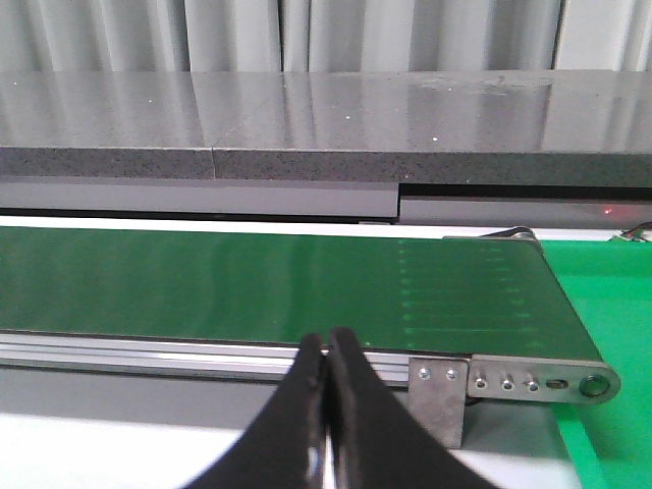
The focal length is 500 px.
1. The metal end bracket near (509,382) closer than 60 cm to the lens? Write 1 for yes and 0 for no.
1
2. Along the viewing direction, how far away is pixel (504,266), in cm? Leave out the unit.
38
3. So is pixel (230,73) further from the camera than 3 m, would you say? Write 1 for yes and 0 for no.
0
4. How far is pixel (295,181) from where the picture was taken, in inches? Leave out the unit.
24
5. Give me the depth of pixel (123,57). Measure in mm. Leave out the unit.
1214
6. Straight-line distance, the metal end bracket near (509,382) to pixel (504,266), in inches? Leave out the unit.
5
